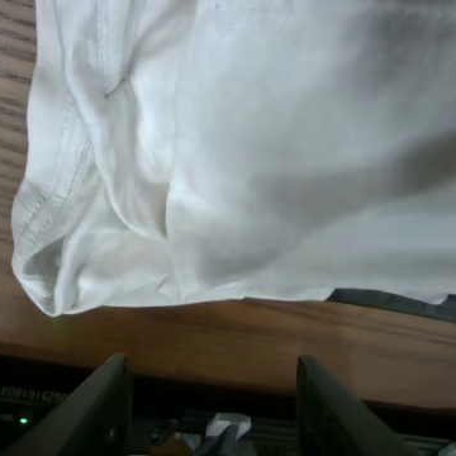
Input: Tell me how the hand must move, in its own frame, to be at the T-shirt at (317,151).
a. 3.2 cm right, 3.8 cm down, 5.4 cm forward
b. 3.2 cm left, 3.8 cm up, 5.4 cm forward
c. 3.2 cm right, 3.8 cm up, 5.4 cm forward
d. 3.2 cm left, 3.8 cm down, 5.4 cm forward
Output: c. 3.2 cm right, 3.8 cm up, 5.4 cm forward
